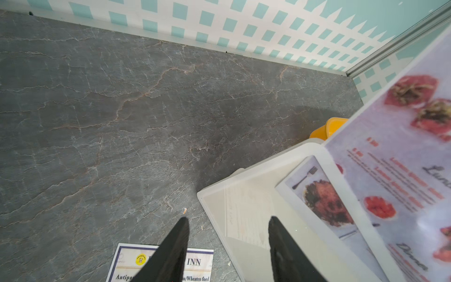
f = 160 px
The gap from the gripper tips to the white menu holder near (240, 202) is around 108mm.
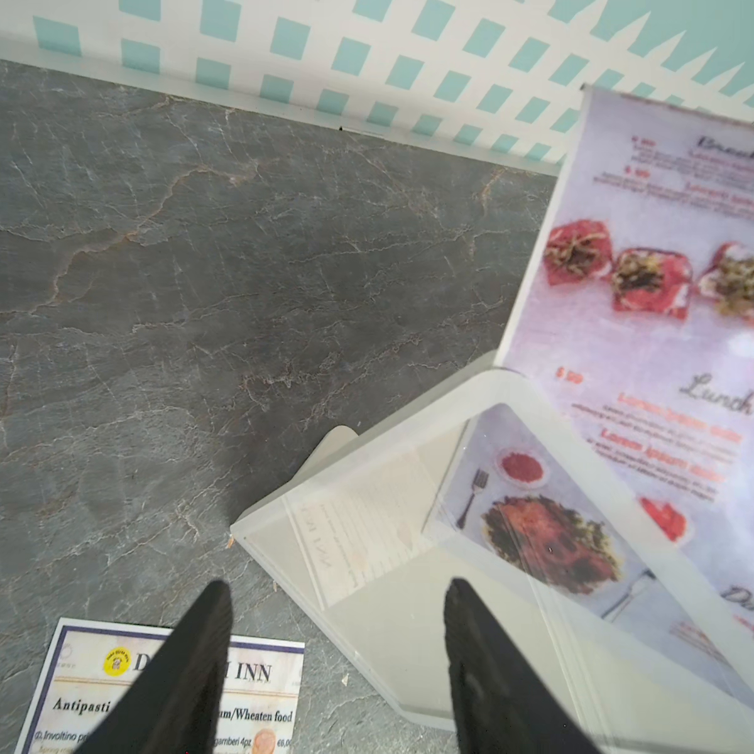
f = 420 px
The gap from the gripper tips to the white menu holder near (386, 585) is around 123mm.
